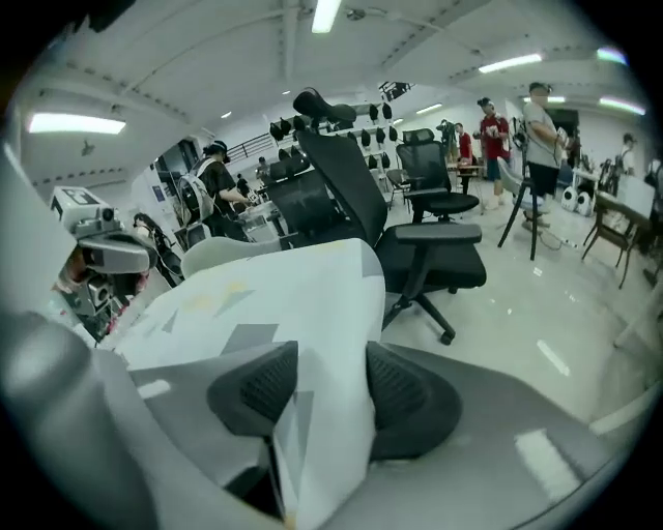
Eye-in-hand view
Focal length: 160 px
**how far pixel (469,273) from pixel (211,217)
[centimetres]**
164.2 centimeters

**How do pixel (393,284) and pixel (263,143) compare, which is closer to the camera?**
Pixel (393,284)

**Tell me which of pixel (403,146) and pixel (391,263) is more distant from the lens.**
Pixel (403,146)

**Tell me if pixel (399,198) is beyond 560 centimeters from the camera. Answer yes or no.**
No

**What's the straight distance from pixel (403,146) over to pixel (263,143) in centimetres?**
791.9 centimeters

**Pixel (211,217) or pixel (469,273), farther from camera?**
Pixel (211,217)

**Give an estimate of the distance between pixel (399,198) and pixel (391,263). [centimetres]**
298.7 centimeters

